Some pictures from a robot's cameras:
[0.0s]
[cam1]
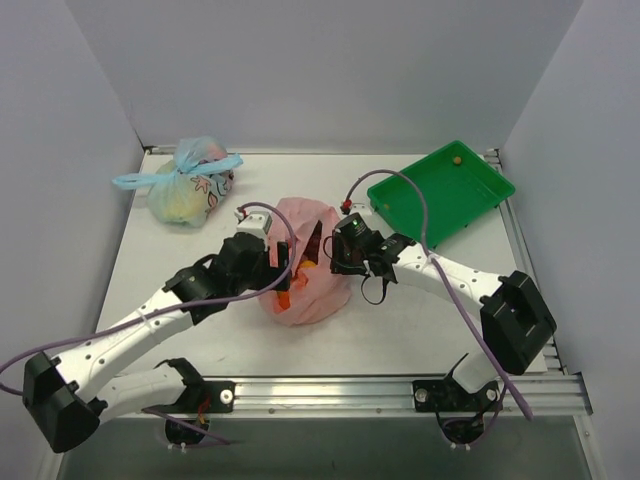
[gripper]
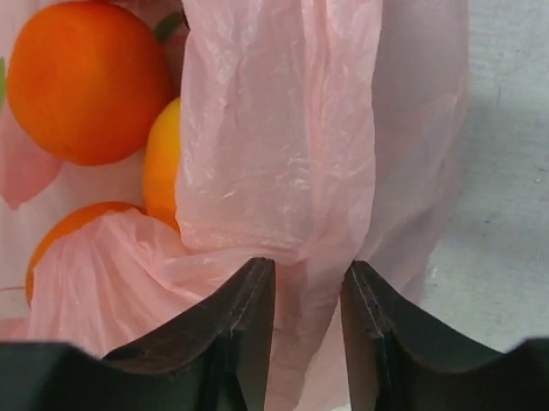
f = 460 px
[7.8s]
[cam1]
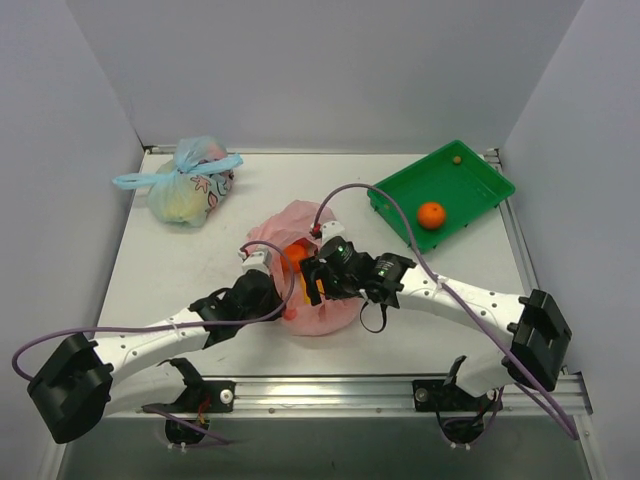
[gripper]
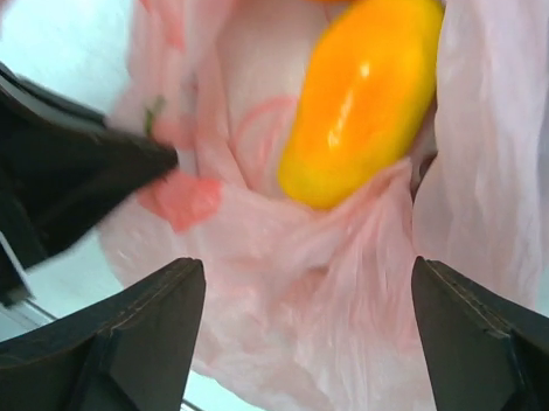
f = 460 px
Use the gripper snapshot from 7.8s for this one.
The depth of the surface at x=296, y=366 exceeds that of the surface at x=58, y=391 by 0.159m.
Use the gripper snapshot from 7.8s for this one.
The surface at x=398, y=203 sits 0.215m from the camera.
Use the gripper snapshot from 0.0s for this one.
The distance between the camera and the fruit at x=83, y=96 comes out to 0.196m.
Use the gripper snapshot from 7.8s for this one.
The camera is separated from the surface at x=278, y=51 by 0.267m.
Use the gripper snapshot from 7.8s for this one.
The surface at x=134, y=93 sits 0.208m from the camera.
